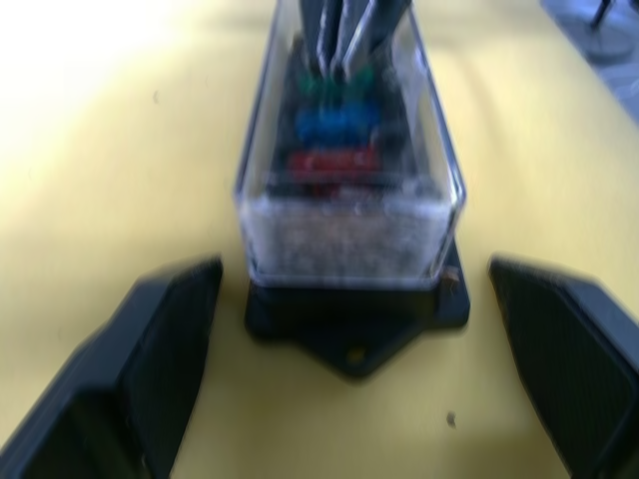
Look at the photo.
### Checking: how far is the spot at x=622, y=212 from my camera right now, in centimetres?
11.7 cm

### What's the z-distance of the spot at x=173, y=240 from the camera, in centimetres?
11.1 cm

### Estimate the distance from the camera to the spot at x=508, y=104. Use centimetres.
15.3 cm

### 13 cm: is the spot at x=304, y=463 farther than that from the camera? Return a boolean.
False

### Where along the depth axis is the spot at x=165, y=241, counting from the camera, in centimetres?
11.1 cm

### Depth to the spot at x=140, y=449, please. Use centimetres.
6.1 cm

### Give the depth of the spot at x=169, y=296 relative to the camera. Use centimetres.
7.3 cm

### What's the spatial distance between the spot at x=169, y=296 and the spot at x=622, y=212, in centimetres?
12.9 cm

